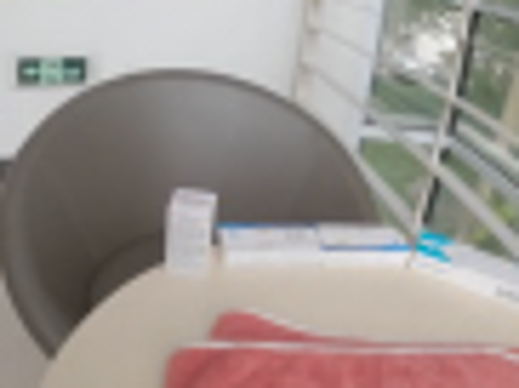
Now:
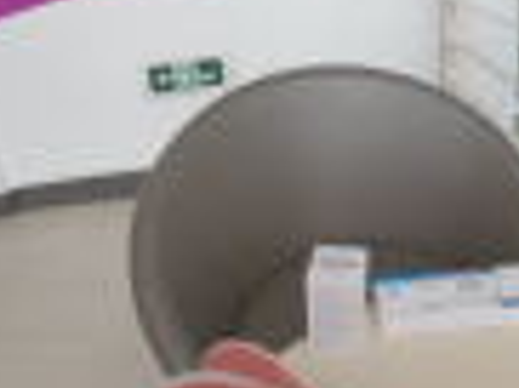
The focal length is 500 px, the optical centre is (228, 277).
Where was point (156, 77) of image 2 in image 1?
[25, 68]
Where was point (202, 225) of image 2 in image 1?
[63, 198]
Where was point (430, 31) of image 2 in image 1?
[288, 52]
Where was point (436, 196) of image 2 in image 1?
[273, 193]
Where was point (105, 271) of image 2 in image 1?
out of view
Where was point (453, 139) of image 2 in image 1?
[294, 144]
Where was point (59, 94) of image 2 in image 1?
out of view
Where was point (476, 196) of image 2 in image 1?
[310, 195]
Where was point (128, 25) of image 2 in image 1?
[7, 15]
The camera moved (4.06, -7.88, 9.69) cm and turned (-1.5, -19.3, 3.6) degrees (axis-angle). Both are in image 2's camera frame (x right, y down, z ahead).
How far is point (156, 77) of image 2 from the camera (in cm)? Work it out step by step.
In image 1: (25, 68)
Lens distortion: too large to triangulate
Depth by eye ≈ 210.3 cm
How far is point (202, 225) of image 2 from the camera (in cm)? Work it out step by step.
In image 1: (63, 198)
Lens distortion: too large to triangulate
Depth by eye ≈ 92.4 cm
